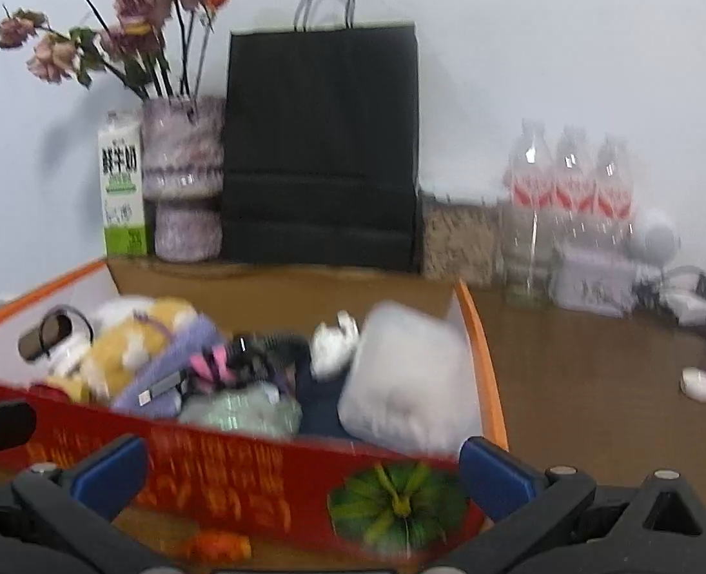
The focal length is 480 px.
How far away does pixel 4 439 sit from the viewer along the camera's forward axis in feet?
0.455

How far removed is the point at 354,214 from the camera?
590 mm

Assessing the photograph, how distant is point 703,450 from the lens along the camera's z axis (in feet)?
0.894

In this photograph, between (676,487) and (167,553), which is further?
(167,553)

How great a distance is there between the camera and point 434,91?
2.071ft

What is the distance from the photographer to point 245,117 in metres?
0.586

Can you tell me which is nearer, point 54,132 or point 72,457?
point 72,457

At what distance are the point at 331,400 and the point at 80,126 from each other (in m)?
0.772

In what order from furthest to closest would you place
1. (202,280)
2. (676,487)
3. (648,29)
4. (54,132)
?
(54,132), (648,29), (202,280), (676,487)

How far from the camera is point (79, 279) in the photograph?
1.211 feet

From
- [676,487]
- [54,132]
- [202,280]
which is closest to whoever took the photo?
[676,487]

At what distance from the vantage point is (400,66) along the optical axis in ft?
1.711

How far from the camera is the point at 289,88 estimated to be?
0.565 metres

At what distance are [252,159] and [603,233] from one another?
0.478 meters

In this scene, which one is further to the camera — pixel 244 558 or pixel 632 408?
pixel 632 408

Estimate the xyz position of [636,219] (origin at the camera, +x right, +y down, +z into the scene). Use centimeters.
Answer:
(39.8, -10.1, 58.5)

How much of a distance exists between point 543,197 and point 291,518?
1.748ft

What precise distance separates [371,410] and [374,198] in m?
0.387

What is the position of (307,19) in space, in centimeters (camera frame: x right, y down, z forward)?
(-5.8, -39.4, 62.6)

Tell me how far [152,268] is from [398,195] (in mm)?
301

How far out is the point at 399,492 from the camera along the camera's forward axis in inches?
7.05

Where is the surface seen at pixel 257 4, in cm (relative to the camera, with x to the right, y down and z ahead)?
(-13.3, -43.3, 63.0)

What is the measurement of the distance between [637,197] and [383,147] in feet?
1.275
